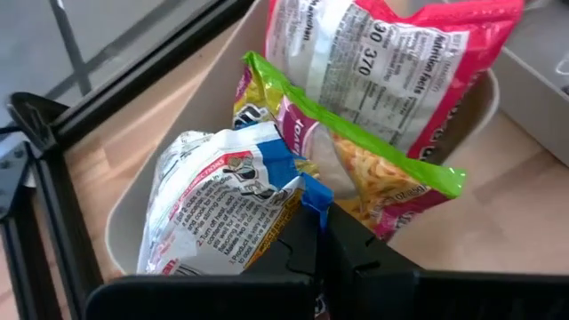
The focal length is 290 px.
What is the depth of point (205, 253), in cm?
9.9
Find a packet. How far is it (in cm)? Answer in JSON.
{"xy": [388, 186], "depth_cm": 10.8}
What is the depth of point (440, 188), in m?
0.103
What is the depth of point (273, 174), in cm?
10.5
